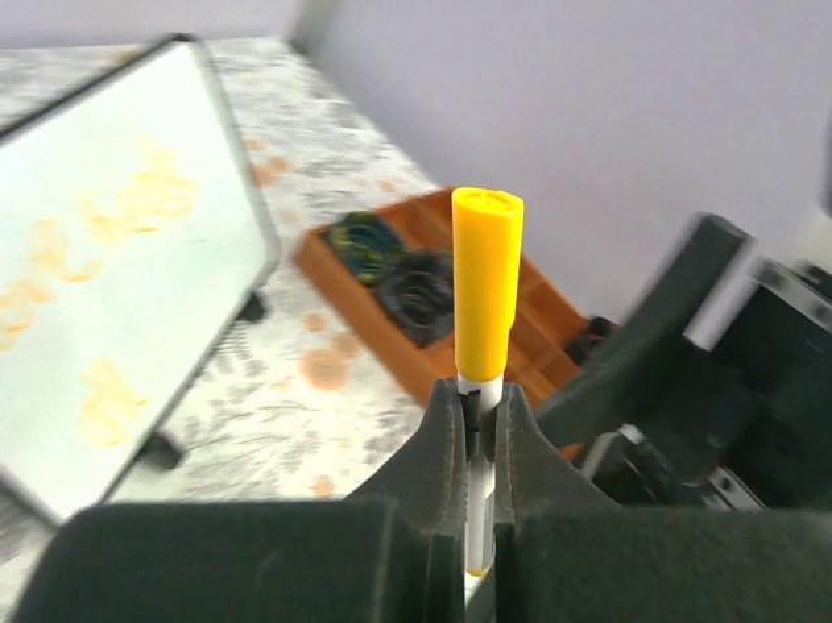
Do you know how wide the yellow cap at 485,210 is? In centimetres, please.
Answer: about 1.2 centimeters
